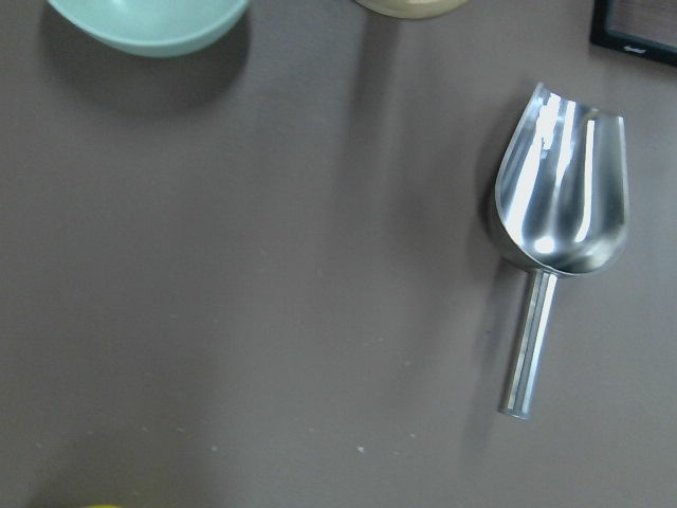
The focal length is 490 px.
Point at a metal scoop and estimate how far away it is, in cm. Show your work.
Location: (557, 222)
Edge pixels: (501, 251), (620, 251)
Size in the image = 620 - 501 = 119 px
True size: about 7.7 cm
Depth = focal length * true size / size in the image = 490 * 7.7 / 119 = 31.7 cm
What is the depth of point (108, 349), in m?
0.310
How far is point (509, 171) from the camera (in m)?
0.322
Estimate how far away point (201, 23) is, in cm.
32.5
